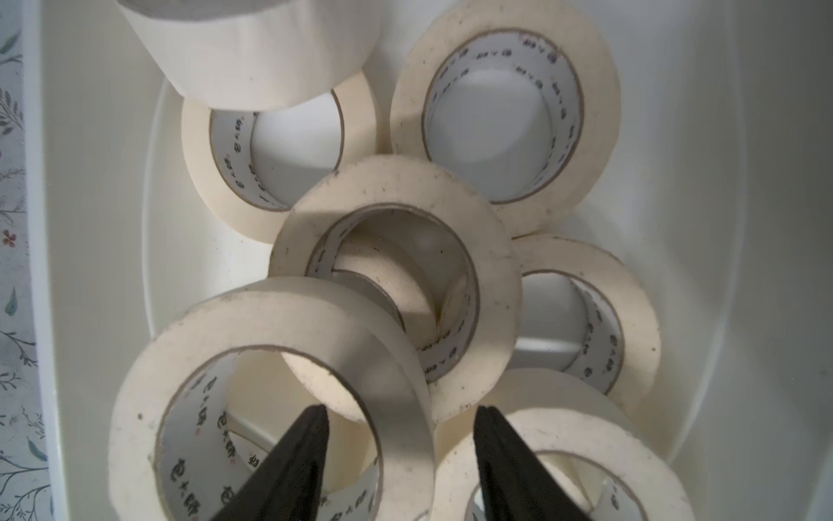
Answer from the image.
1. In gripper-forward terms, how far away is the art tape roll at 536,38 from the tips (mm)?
Roughly 120 mm.
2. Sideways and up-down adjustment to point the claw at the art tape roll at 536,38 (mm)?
Move the gripper 66 mm to the right and 115 mm up.
